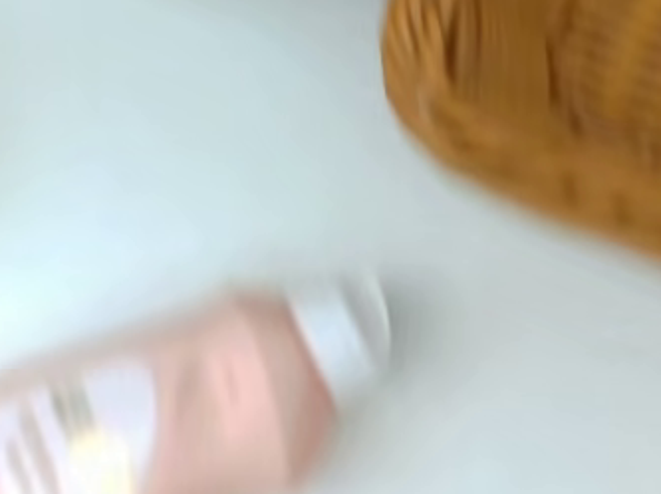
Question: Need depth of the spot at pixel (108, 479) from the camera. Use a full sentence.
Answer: The z-distance from the camera to the spot at pixel (108, 479) is 27.4 cm.

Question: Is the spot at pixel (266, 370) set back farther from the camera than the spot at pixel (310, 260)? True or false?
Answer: False

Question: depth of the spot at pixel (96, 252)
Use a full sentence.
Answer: Seen from the camera, the spot at pixel (96, 252) lies at a depth of 31.9 cm.

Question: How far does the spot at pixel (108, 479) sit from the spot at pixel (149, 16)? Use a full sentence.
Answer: The straight-line distance between the spot at pixel (149, 16) and the spot at pixel (108, 479) is 13.3 cm.

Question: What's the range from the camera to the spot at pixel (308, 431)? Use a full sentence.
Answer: Looking through the camera, the spot at pixel (308, 431) is about 28.0 cm away.

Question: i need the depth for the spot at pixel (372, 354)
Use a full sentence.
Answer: The distance between the lens and the spot at pixel (372, 354) is 28.0 cm.

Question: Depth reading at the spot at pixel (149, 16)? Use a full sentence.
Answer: The camera is separated from the spot at pixel (149, 16) by 33.5 cm.

